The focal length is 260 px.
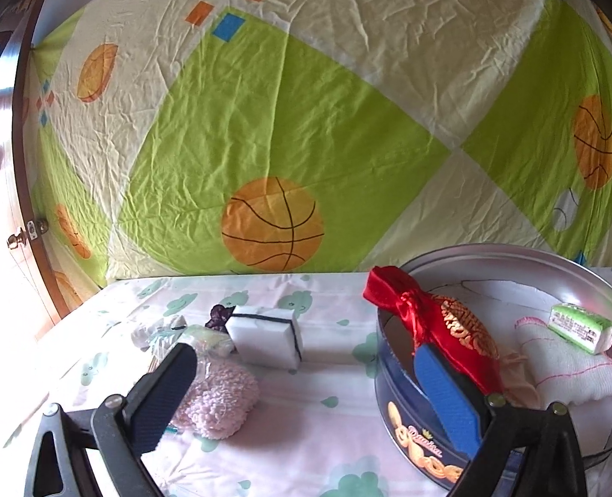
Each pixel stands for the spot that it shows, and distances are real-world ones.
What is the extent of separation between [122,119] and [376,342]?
19.49 inches

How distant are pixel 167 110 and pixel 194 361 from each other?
359 millimetres

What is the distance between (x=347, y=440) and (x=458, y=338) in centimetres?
10.4

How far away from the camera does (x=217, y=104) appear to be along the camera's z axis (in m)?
0.29

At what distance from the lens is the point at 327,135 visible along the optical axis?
28.6 centimetres

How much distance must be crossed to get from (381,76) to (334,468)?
1.210ft

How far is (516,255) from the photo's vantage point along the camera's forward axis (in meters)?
0.24

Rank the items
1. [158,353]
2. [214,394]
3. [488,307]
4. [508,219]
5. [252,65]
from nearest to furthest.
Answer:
1. [214,394]
2. [158,353]
3. [488,307]
4. [252,65]
5. [508,219]

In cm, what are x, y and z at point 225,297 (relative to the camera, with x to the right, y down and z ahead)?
(-12.1, 7.2, 37.6)

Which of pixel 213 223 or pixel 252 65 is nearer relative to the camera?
pixel 252 65

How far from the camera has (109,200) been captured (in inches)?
15.31

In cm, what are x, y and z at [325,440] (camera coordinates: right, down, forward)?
(1.4, 13.5, 14.9)

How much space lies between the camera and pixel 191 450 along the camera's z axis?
14.2 cm

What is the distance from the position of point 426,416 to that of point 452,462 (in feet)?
0.11

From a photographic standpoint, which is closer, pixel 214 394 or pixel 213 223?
pixel 214 394

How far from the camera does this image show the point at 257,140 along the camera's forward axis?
303 millimetres

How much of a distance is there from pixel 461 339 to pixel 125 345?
377mm

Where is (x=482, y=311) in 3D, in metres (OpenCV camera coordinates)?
(0.199, 0.066, 0.240)

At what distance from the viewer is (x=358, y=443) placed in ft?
0.47

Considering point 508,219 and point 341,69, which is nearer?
point 341,69

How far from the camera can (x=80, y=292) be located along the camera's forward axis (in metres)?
0.60

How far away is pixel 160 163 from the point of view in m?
0.34

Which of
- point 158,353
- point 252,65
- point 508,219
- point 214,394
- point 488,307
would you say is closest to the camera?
point 214,394
